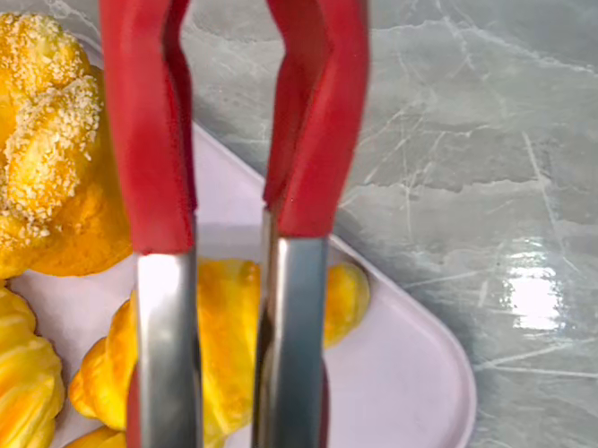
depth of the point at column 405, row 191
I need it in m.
0.298 meters
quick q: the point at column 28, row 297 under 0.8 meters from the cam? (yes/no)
yes
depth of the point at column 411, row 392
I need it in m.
0.284 meters
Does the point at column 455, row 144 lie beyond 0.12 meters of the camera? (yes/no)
yes
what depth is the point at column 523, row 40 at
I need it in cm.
29.4 centimeters
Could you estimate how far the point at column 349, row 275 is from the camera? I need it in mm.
276 millimeters
